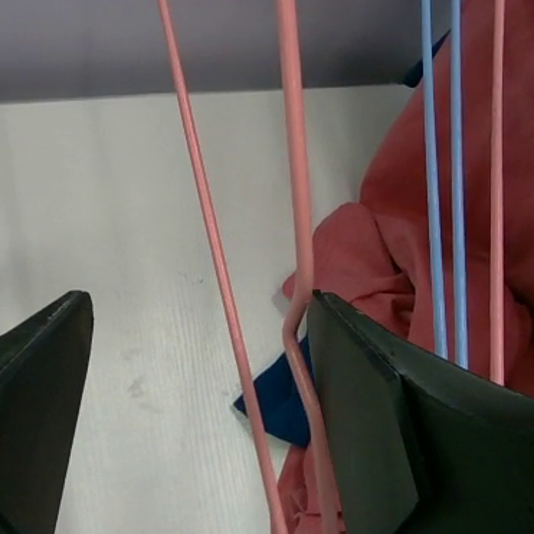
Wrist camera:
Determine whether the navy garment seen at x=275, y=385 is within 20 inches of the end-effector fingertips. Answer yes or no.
Yes.
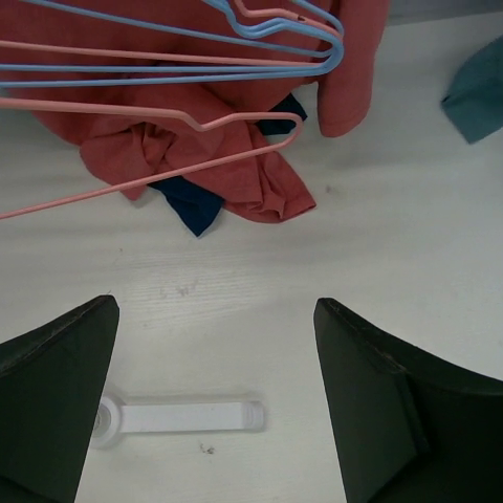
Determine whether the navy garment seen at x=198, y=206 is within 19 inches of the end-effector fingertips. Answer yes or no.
Yes.
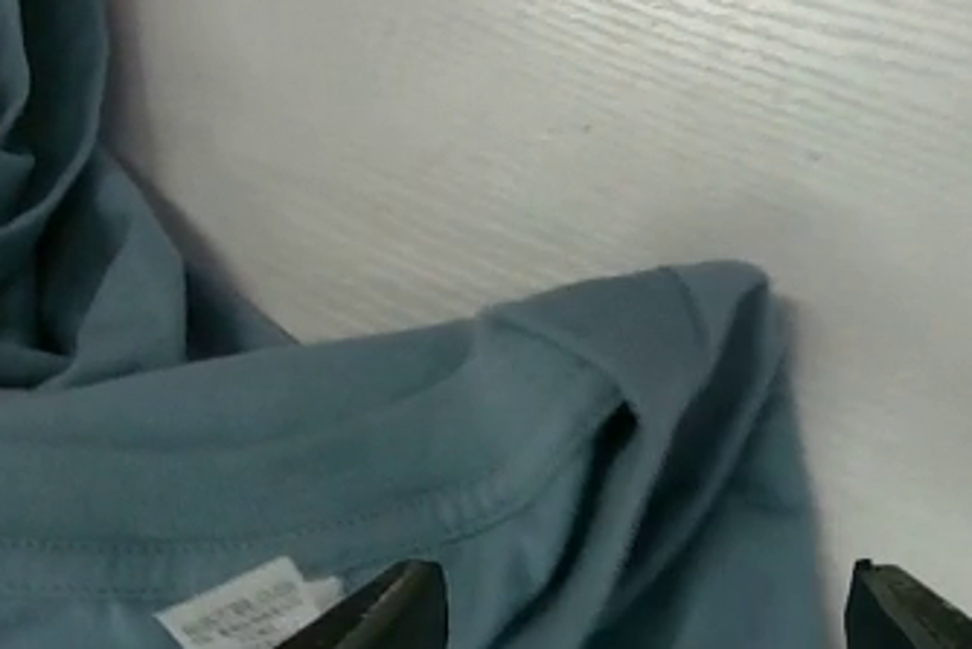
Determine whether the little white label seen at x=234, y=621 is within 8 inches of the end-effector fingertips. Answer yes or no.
Yes.
